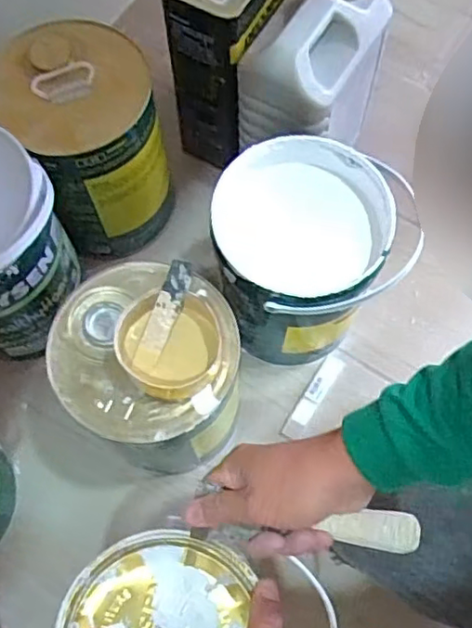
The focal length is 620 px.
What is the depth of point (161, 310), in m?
0.51
